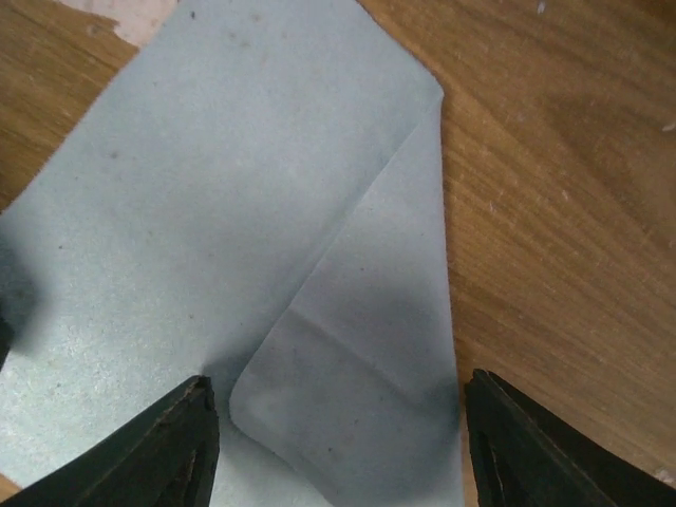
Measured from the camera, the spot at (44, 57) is 86 mm away.
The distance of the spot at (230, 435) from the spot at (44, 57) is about 93 mm.
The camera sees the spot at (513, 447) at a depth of 75 mm.
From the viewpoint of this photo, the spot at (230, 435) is 99 mm away.
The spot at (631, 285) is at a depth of 96 mm.
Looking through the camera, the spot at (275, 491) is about 101 mm away.
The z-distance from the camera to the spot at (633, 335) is 97 mm.
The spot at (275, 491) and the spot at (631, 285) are 99 mm apart.
